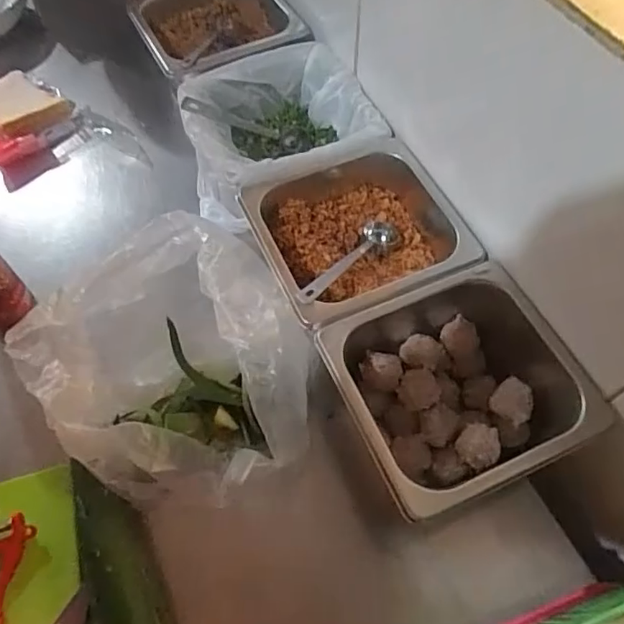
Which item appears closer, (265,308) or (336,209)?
(265,308)

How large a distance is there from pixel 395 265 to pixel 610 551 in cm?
31.1

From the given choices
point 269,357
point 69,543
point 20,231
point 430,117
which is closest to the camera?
point 269,357

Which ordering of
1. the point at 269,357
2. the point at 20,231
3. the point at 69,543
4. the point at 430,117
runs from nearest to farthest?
the point at 269,357 → the point at 69,543 → the point at 430,117 → the point at 20,231

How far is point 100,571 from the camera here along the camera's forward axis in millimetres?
409

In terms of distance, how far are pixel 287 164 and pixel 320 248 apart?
0.275 feet

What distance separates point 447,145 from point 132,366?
36.0 centimetres

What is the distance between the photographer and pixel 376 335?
0.495 metres

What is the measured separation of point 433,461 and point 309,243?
0.220 metres

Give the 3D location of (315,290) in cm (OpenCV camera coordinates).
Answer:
(0.3, -1.8, 45.8)

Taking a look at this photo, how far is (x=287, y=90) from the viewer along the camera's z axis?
61.0 centimetres

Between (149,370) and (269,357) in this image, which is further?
(149,370)

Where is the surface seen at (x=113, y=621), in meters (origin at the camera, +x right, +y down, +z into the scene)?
(-0.139, 0.216, 0.396)

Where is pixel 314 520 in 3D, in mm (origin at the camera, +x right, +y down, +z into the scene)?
(2, 204, 553)

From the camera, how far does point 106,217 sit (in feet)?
2.198

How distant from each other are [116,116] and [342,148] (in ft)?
1.077

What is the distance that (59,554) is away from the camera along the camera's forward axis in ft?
1.463

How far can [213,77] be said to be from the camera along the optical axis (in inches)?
22.59

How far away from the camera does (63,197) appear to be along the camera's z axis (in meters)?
0.669

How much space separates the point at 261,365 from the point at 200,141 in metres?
0.245

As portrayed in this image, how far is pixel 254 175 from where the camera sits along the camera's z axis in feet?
1.668

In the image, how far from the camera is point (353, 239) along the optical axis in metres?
0.551

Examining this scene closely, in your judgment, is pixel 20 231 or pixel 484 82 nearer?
pixel 484 82
